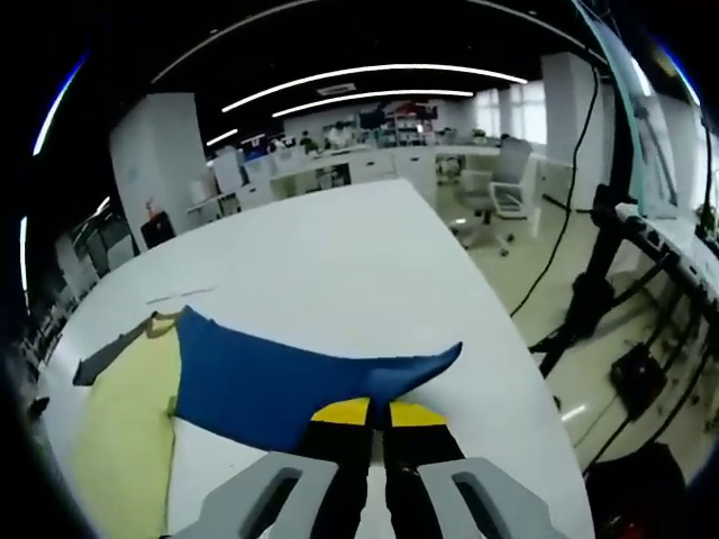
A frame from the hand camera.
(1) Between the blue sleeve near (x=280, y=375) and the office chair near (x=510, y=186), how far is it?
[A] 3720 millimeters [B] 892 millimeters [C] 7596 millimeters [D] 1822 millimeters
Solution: [D] 1822 millimeters
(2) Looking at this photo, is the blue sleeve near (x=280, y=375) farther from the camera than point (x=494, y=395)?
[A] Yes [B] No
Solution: [A] Yes
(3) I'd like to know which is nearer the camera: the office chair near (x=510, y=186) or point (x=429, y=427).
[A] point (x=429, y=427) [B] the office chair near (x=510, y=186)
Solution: [A] point (x=429, y=427)
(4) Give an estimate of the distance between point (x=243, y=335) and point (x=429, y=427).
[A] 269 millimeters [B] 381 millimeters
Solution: [A] 269 millimeters
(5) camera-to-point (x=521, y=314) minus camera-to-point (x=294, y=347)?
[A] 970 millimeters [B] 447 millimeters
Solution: [A] 970 millimeters
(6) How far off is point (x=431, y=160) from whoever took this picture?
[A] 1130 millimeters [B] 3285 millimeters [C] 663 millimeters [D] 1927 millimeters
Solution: [D] 1927 millimeters
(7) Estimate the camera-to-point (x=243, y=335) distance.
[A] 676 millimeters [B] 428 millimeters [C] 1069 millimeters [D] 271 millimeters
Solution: [D] 271 millimeters
